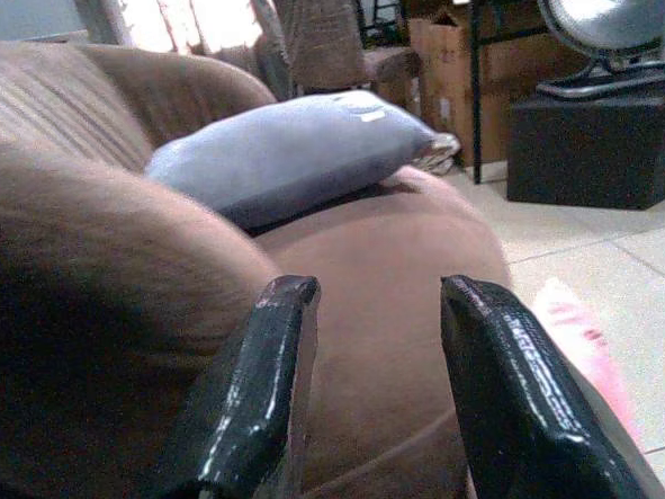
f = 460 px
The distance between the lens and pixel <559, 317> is 471 millimeters.
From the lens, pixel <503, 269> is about 541 millimeters away.
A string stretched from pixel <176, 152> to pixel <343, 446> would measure 451 millimeters.
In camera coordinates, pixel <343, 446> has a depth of 377 millimeters.
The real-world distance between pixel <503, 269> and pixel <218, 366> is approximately 522 millimeters.
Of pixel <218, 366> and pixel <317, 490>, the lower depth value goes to pixel <218, 366>.
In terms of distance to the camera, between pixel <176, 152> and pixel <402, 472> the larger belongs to pixel <176, 152>.
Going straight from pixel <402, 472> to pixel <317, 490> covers 72 millimeters.
